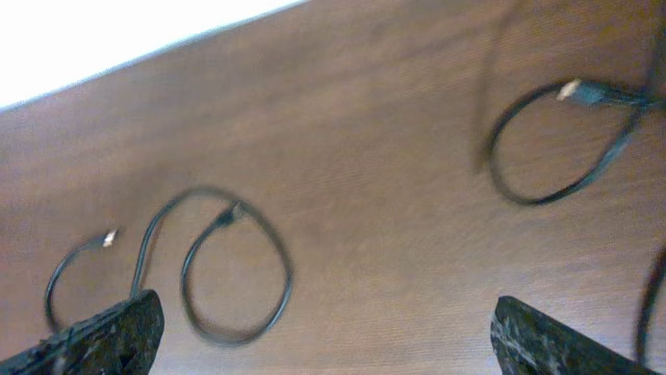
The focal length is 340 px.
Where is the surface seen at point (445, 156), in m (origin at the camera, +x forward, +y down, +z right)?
(0.320, -0.029, 0.110)

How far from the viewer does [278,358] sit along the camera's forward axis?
0.33 meters

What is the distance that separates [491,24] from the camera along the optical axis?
326 millimetres

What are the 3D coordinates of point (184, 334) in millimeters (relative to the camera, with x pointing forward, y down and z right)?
(363, 160, -157)

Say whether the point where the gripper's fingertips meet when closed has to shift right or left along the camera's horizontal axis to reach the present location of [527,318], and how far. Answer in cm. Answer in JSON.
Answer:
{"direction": "right", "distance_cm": 4.7}

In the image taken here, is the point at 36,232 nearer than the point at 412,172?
No

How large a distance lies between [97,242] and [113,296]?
0.07m

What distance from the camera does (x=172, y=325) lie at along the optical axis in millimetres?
368

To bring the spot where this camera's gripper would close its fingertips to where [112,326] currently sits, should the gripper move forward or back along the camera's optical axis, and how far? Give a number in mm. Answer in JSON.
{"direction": "back", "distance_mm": 22}

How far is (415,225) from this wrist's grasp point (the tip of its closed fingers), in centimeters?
23.8

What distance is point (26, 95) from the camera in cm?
47.6

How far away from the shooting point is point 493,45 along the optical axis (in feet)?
1.06

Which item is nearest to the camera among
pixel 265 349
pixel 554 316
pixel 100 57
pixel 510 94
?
pixel 554 316

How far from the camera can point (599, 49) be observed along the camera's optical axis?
29.9cm

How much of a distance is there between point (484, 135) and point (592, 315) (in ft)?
0.57

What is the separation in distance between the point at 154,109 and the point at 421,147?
32.3 centimetres

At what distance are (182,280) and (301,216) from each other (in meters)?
0.15

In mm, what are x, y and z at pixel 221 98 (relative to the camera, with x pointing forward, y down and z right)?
(392, -103, -127)

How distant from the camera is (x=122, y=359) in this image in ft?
0.26

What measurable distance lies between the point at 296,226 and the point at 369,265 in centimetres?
8.4

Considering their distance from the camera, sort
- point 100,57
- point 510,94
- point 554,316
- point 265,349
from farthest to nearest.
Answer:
point 100,57
point 265,349
point 510,94
point 554,316

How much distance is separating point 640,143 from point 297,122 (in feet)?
1.02

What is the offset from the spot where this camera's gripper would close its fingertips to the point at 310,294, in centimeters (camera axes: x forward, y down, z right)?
(23.9, 7.1, -1.9)

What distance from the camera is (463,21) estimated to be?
0.33m

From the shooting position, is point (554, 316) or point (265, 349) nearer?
point (554, 316)

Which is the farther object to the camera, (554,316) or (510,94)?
(510,94)

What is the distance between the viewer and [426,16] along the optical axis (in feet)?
1.13
